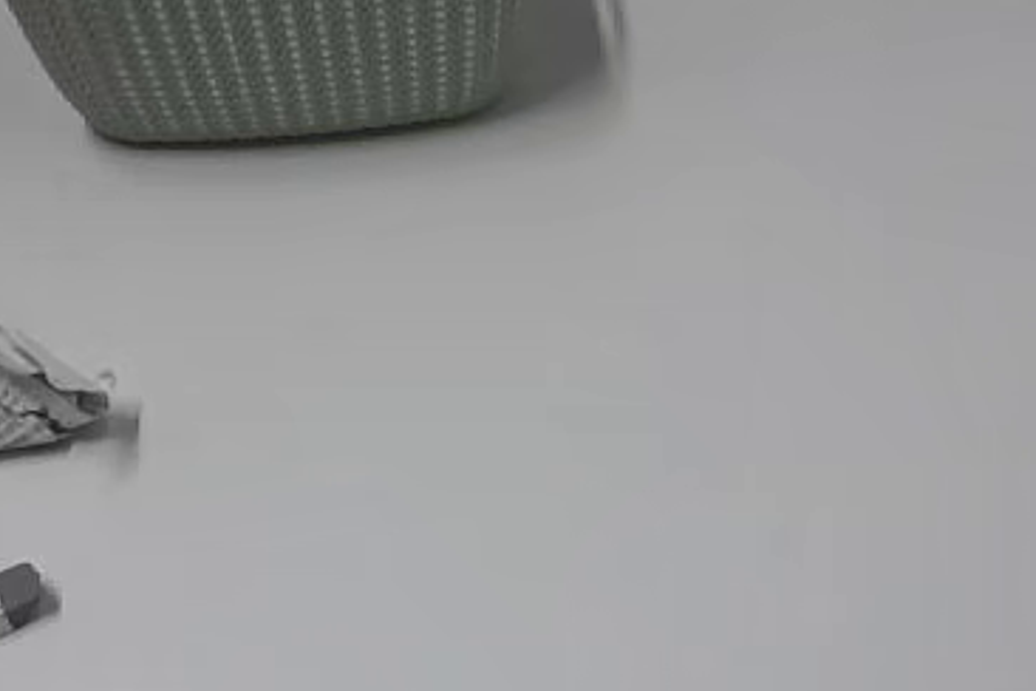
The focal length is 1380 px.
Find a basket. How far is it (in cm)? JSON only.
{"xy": [185, 32], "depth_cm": 49.0}
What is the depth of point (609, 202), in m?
0.51
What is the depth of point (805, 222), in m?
0.50
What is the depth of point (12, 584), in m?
0.40
